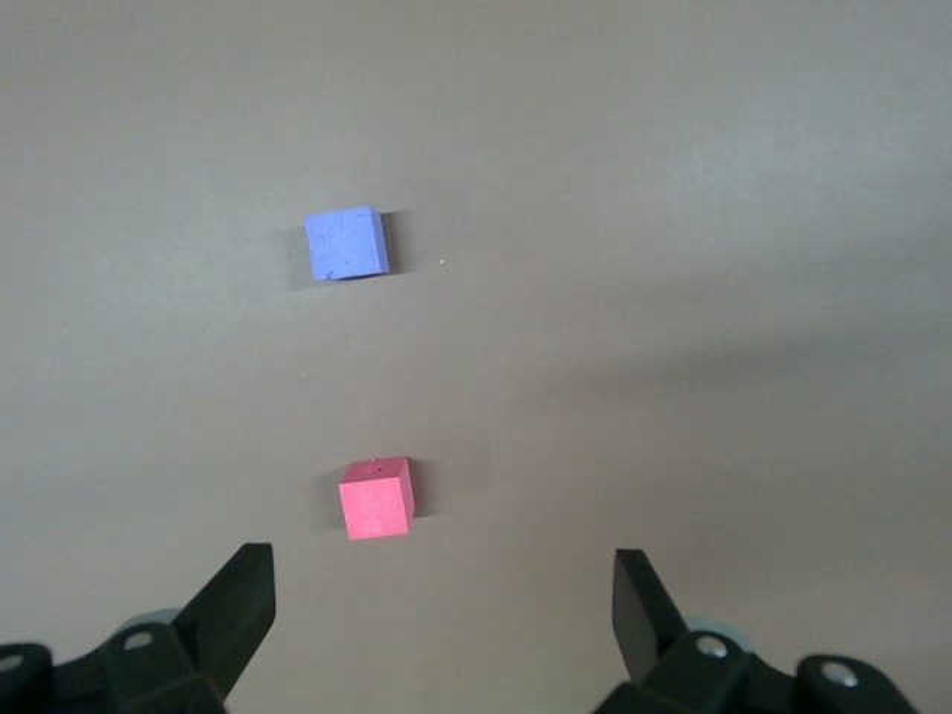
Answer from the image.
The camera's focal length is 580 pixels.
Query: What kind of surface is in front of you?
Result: A plain, smooth grey surface
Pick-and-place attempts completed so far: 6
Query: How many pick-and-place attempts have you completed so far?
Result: I have completed 6 pick-and-place attempts so far.
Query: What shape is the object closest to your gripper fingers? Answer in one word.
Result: Cube
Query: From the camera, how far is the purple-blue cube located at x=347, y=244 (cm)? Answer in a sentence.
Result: In camera coordinates, the purple-blue cube located at x=347, y=244 has a depth of 51.9 centimeters.
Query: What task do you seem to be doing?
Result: I seem to be getting ready to pick up or move small coloured blocks.
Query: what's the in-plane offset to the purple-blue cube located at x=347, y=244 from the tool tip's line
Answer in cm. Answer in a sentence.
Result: For the TCP to aim directly at the purple-blue cube located at x=347, y=244, the required in-plane correction is 11.1 centimeters left and 13.8 centimeters up.
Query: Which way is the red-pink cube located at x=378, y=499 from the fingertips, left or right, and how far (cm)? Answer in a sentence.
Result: With respect to the gripper tips, the lateral displacement of the red-pink cube located at x=378, y=499 is 8.9 centimeters left.
